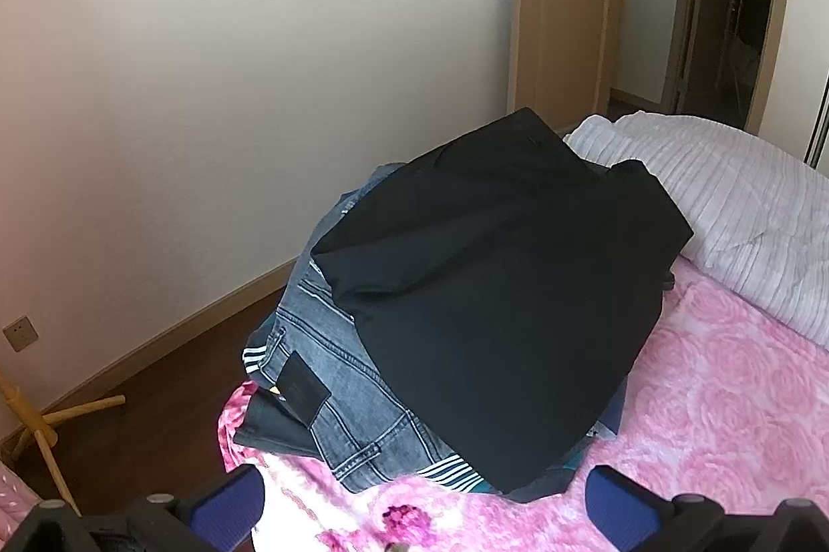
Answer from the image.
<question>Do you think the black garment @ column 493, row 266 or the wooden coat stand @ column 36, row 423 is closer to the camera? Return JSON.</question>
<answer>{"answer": "black garment"}</answer>
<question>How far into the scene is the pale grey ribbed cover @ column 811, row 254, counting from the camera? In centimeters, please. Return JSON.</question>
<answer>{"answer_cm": 77.4}</answer>
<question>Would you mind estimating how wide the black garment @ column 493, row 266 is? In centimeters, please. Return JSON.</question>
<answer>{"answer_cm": 32.0}</answer>
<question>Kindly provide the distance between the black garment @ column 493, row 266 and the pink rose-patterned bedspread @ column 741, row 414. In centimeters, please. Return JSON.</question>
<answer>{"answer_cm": 48.6}</answer>
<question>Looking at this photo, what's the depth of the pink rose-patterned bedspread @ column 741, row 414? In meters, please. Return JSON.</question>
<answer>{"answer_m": 0.636}</answer>
